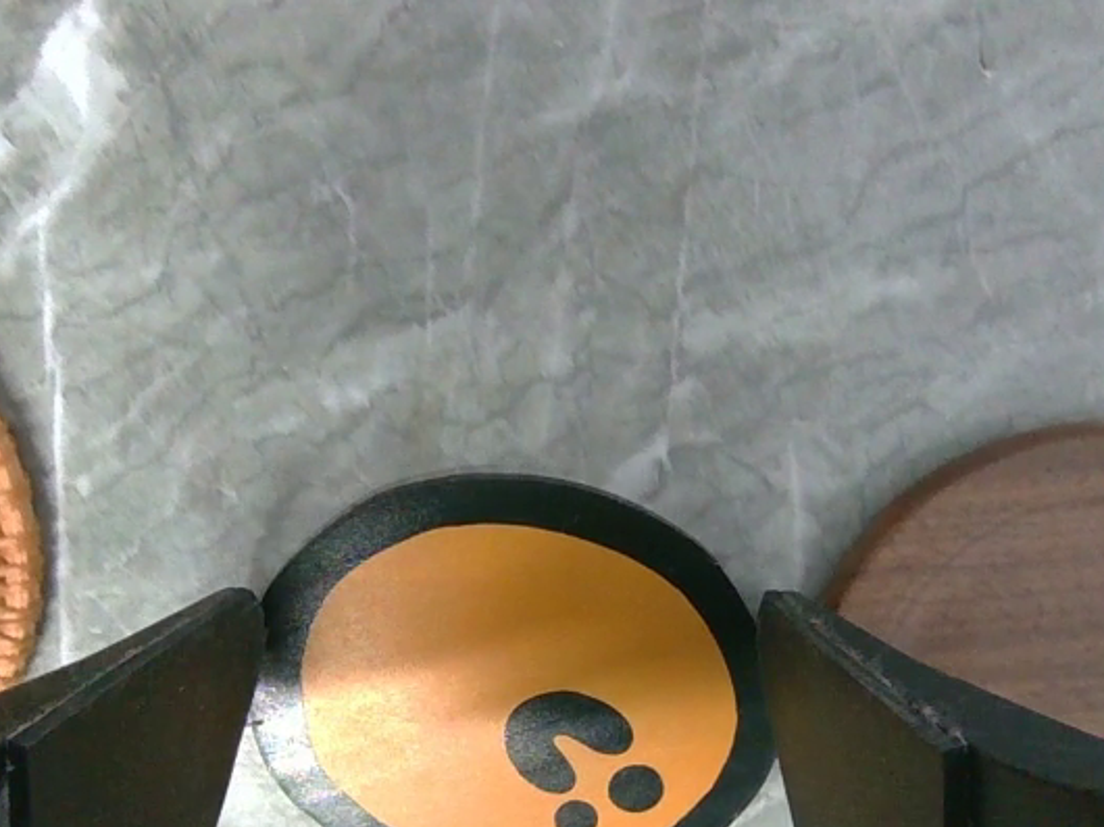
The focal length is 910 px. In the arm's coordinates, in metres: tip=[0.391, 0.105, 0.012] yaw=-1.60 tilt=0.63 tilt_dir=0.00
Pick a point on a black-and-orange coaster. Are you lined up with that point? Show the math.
Black-and-orange coaster: at (511, 730)
Spot straight below the gripper: (508, 608)
Offset right in the image ≈ 0.001 m
Offset up in the image ≈ -0.022 m
Image right, in the arm's axes = (cos(yaw), sin(yaw)) = (cos(-1.60), sin(-1.60)) = (-0.029, -1.000)
Image up, in the arm's axes = (-sin(yaw), cos(yaw)) = (1.000, -0.029)
Move = offset right * image right + offset up * image up = 0.001 * (-0.029, -1.000) + (-0.022) * (1.000, -0.029) = (-0.022, 0.000) m
Goal = tip + move = (0.391, 0.105) + (-0.022, 0.000) = (0.369, 0.105) m
Length of the move = sqrt((-0.022)^2 + 0.000^2) = 0.022 m
Lined up (within 0.02 m)? 0.022 >= 0.02, so no
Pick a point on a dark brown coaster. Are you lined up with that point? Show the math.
Dark brown coaster: at (1088, 571)
Spot straight below the gripper: (508, 608)
Offset right in the image ≈ 0.096 m
Offset up in the image ≈ 0.007 m
Image right, in the arm's axes = (cos(yaw), sin(yaw)) = (cos(-1.60), sin(-1.60)) = (-0.029, -1.000)
Image up, in the arm's axes = (-sin(yaw), cos(yaw)) = (1.000, -0.029)
Move = offset right * image right + offset up * image up = 0.096 * (-0.029, -1.000) + 0.007 * (1.000, -0.029) = (0.004, -0.096) m
Goal = tip + move = (0.391, 0.105) + (0.004, -0.096) = (0.395, 0.009) m
Length of the move = sqrt(0.004^2 + (-0.096)^2) = 0.096 m
Lined up (within 0.02 m)? 0.096 >= 0.02, so no
